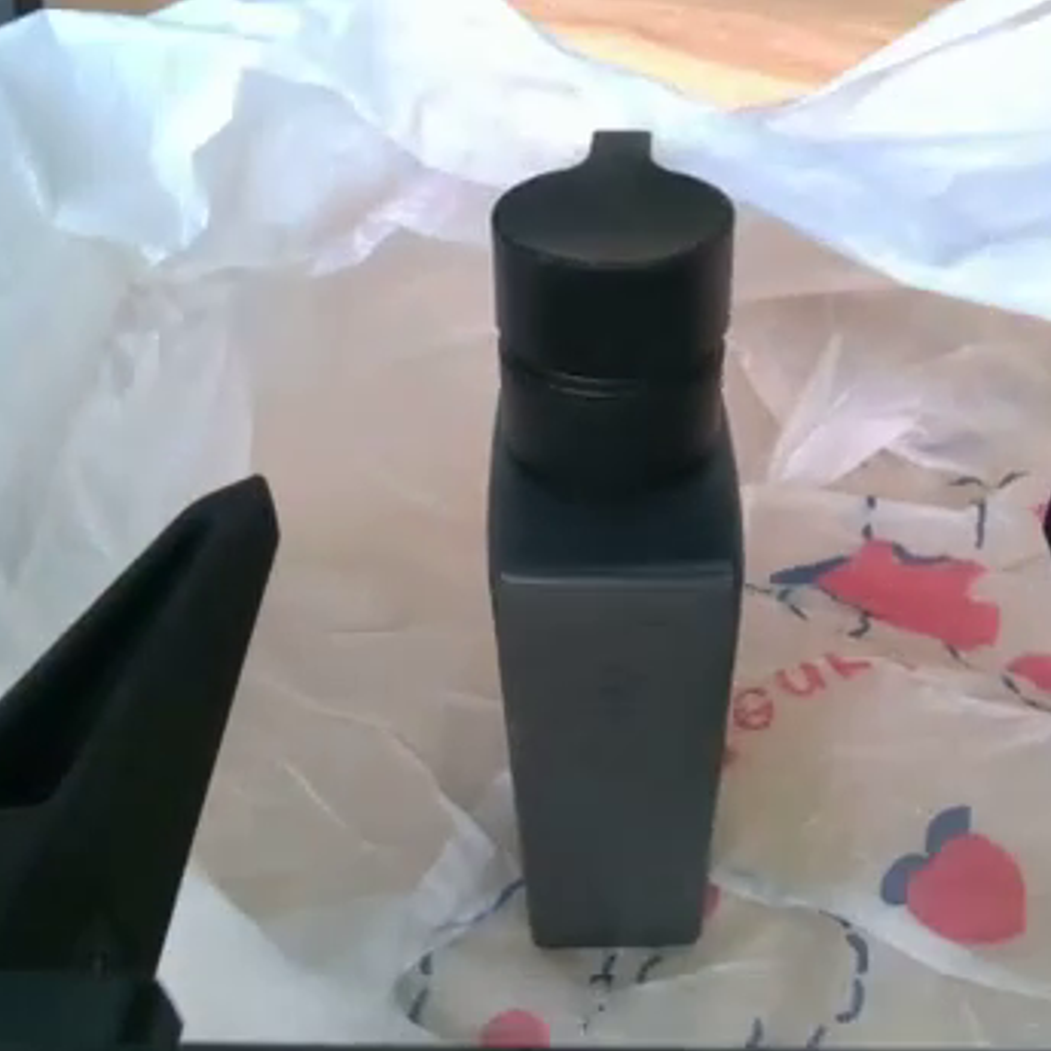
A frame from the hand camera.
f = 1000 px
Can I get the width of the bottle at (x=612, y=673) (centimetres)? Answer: 3.3 centimetres
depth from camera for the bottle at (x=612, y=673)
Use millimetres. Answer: 136 millimetres
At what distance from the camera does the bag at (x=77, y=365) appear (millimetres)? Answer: 148 millimetres
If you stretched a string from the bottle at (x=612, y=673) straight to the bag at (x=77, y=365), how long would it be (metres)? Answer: 0.091 metres
